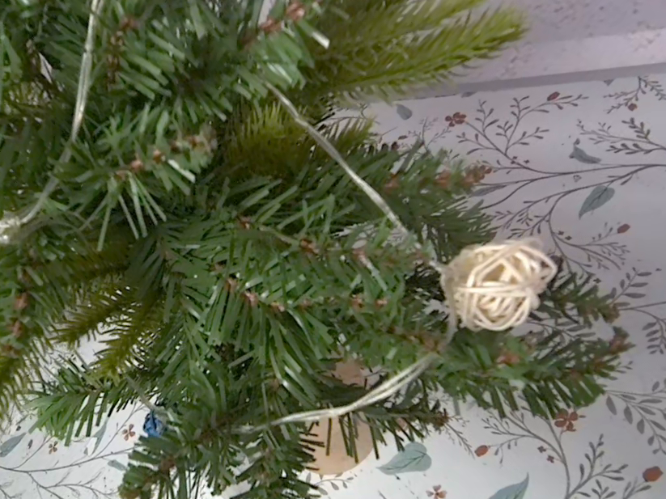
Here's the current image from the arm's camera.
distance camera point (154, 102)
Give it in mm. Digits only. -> 165
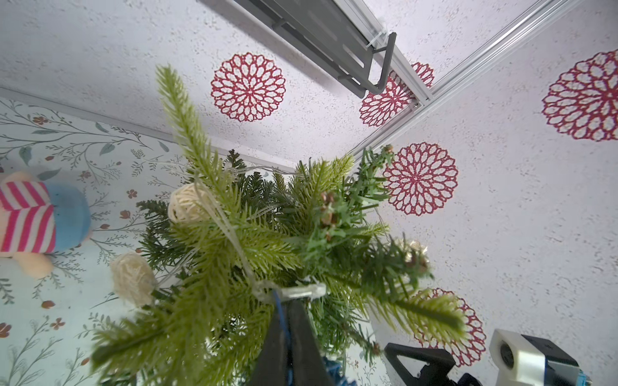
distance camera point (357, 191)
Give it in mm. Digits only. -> 129
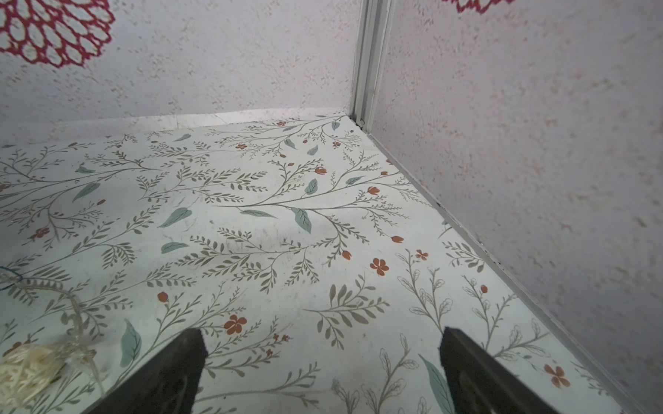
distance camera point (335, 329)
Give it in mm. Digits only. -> 187
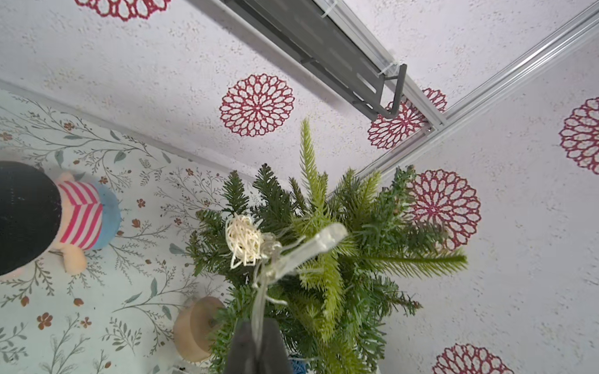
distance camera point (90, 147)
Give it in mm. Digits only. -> 473
